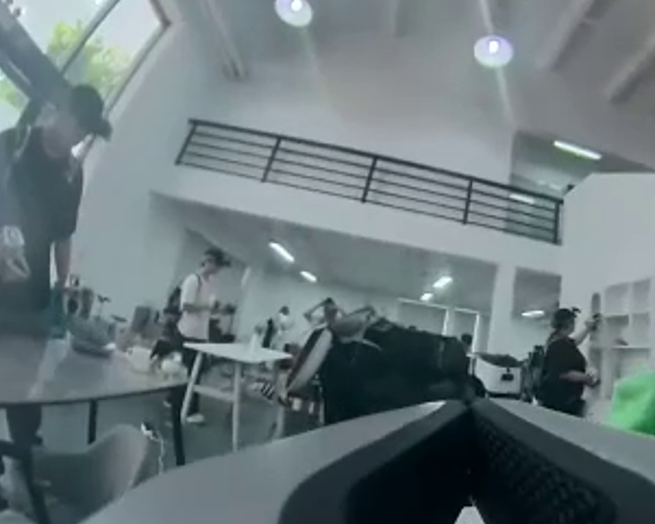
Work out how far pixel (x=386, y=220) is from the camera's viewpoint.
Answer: 4.44 m
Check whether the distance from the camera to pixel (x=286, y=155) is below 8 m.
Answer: yep
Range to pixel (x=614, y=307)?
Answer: 2.30 m
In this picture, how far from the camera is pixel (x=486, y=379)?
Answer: 3.09 m
